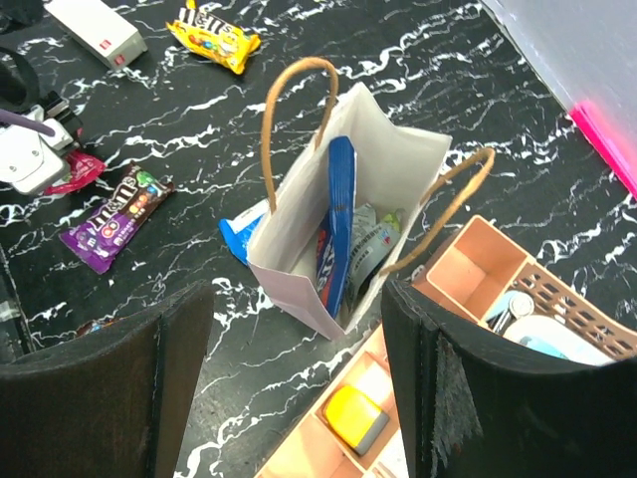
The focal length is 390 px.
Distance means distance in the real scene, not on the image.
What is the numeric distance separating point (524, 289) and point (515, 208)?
0.358ft

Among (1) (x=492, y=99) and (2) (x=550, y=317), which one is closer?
(2) (x=550, y=317)

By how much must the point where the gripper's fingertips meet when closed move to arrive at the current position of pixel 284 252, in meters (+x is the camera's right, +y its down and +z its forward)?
(-0.023, -0.008, 0.193)

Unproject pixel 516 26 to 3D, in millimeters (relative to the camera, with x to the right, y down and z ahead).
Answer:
(275, -302, 542)

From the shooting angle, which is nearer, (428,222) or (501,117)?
(428,222)

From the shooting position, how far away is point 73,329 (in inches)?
16.57

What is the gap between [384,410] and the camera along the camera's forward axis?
15.13 inches

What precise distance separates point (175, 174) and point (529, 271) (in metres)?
0.405

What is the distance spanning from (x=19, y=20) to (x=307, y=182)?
0.241 meters

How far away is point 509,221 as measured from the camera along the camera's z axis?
46.8 cm

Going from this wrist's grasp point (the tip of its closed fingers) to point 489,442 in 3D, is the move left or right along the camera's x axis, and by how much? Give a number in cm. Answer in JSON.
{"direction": "right", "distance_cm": 3.7}

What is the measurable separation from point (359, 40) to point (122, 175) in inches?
14.10

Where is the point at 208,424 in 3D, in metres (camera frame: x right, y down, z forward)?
(-0.114, 0.187, 0.399)

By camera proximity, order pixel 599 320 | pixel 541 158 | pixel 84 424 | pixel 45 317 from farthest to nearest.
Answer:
1. pixel 541 158
2. pixel 45 317
3. pixel 599 320
4. pixel 84 424

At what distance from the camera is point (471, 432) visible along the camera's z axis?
69mm

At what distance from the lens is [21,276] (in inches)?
17.12

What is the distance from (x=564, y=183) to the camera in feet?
1.586

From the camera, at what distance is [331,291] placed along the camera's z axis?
0.269 metres

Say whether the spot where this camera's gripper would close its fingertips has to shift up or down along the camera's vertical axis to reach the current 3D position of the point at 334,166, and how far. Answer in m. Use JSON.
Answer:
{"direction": "up", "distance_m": 0.073}

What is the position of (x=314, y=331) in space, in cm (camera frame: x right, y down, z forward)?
(-0.6, 9.6, 42.7)

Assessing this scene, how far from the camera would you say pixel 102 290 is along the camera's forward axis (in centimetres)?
43.3

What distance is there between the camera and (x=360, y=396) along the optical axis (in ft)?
1.187

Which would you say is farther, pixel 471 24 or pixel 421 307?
pixel 471 24

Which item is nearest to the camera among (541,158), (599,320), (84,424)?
(84,424)

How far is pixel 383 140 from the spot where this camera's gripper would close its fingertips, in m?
0.177

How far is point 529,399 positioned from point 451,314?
5.3cm
